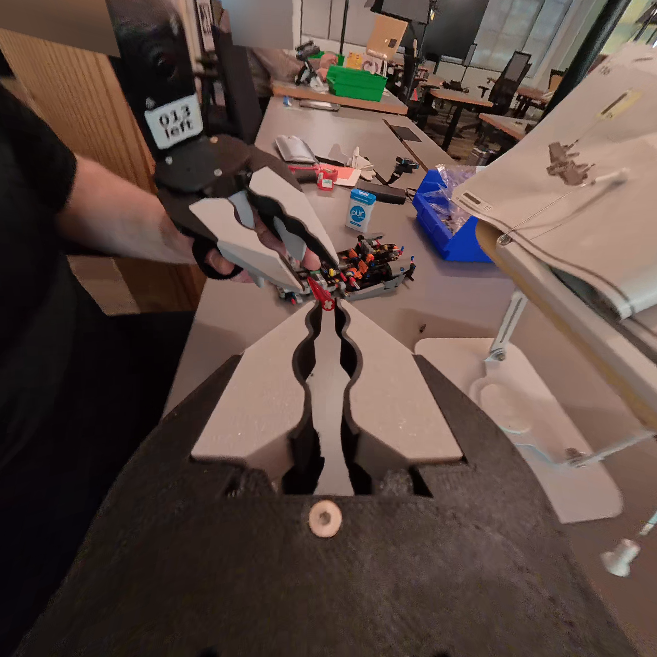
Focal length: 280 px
Looking through the camera, the blue bin located at (444, 231) is about 53 centimetres away.
The partly built lego model located at (373, 265) sits 45 centimetres from the camera.
Measured from the camera, the small white container located at (359, 211) is 57 centimetres away.
Along the camera's viewing axis, the spot at (41, 188) is 29 centimetres out.
The distance between the lens and the spot at (311, 262) is 23 centimetres.
In the real scene, the partly built lego model located at (373, 265) and the blue bin located at (444, 231) are separated by 19 centimetres, point to point.
The 3D distance between the spot at (313, 456) and the small white container located at (359, 211) comes to 47 centimetres.
